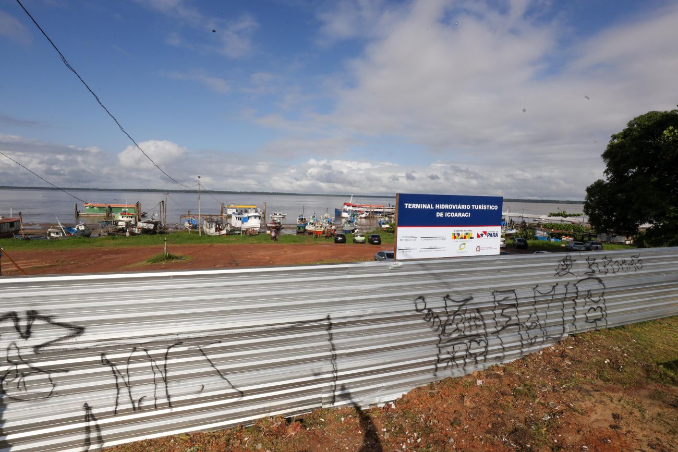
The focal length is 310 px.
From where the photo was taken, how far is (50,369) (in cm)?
273

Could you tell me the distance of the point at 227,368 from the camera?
322cm

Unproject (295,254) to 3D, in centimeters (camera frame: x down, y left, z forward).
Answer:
(235, 363, 2542)

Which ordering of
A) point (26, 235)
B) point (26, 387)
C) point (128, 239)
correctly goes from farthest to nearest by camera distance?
point (26, 235) > point (128, 239) > point (26, 387)

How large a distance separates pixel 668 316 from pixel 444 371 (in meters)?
6.07

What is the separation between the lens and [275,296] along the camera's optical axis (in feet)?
11.0

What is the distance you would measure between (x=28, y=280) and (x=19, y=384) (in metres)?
0.92

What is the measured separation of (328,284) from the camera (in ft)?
11.6

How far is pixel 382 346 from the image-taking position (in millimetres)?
3879

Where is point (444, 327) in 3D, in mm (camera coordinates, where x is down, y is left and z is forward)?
(1388, -1449, 4188)

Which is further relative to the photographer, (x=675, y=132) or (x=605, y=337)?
(x=675, y=132)

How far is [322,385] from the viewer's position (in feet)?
11.9

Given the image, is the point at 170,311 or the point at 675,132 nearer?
the point at 170,311

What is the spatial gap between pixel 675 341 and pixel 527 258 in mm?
3489

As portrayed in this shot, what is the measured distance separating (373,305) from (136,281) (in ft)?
8.40

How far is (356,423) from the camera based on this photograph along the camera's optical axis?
11.7 ft

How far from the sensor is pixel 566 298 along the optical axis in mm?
5184

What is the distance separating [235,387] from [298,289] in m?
1.22

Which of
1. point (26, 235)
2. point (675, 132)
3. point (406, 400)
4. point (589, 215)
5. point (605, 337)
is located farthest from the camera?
point (26, 235)

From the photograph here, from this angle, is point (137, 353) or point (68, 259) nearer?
point (137, 353)

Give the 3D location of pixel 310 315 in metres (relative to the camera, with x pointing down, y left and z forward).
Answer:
(1.02, 0.33, 3.51)

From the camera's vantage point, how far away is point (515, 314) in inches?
184

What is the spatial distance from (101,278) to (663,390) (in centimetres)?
689
